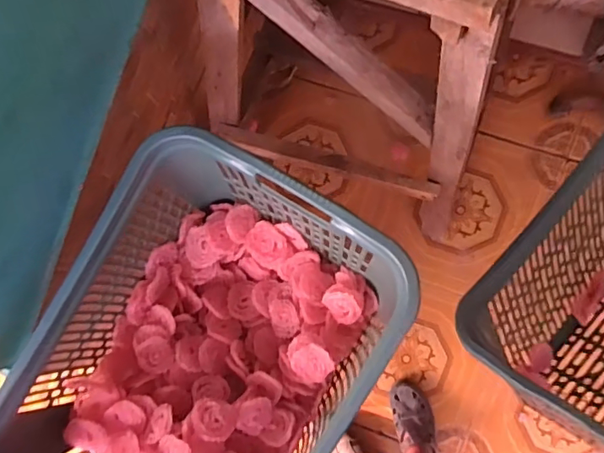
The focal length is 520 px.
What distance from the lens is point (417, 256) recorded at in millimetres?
1294

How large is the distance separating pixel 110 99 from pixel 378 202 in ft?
2.33

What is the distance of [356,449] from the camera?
118.5 cm

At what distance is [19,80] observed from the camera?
0.61 metres

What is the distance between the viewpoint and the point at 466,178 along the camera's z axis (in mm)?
1319

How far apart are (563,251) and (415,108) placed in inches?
16.46

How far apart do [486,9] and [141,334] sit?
2.167 ft

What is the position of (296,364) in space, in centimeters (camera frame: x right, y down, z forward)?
(-0.9, 22.1, 79.3)

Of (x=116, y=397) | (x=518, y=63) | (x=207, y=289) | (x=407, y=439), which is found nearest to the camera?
(x=116, y=397)

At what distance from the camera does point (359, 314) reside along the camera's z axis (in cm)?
80.6

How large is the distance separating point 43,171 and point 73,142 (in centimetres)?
6.9

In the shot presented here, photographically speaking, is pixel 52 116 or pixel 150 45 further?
pixel 150 45

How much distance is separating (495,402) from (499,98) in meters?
0.75

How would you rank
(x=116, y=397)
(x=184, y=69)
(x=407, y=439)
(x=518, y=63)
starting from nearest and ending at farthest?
(x=116, y=397)
(x=184, y=69)
(x=407, y=439)
(x=518, y=63)

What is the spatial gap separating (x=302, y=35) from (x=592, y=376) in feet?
2.64

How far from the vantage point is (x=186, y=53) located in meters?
1.00

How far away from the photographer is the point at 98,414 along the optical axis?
2.542 ft

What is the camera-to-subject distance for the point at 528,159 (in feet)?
4.37

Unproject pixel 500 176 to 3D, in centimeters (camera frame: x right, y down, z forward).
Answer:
(48.9, -11.4, 133.0)

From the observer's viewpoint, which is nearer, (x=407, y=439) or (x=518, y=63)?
(x=407, y=439)

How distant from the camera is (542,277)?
3.116 feet

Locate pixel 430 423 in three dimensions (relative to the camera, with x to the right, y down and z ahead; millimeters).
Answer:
(308, 481, 1209)

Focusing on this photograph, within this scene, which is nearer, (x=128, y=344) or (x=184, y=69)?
(x=128, y=344)
